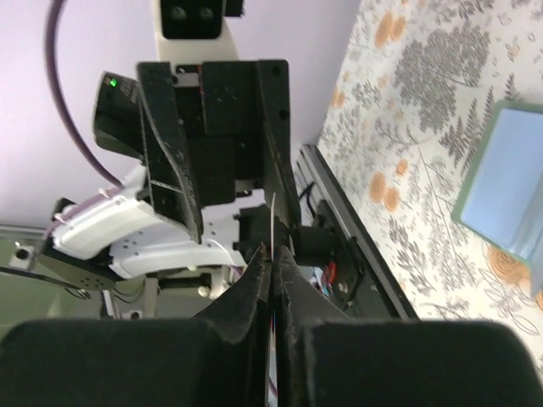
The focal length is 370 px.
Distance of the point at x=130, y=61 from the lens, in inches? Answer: 26.4 in.
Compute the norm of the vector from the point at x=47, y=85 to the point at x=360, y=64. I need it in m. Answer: 0.556 m.
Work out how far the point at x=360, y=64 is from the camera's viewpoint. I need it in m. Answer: 0.564 m.
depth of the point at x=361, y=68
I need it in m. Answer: 0.556 m.
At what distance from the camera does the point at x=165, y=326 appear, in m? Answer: 0.034 m.
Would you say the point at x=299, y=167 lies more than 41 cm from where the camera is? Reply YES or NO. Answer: YES.
